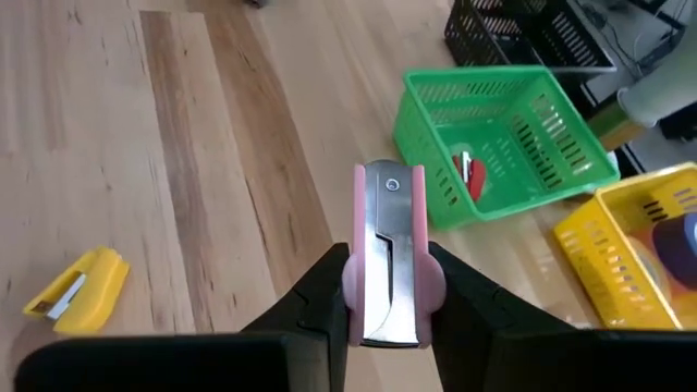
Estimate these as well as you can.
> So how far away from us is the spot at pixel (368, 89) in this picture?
I'd estimate 299 millimeters.
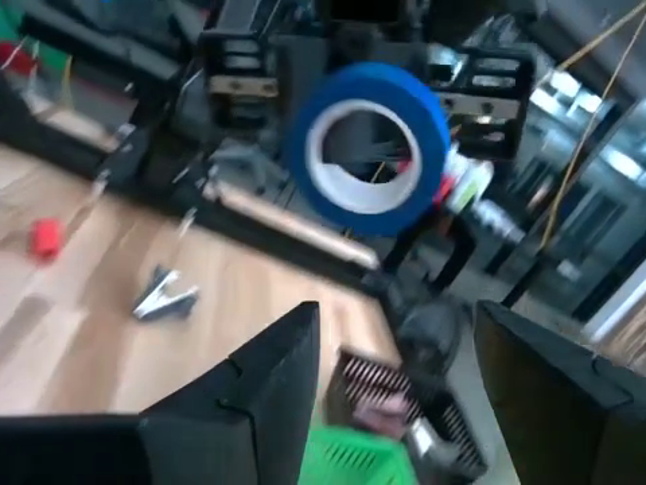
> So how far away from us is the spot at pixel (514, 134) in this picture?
I'd estimate 220 millimeters.
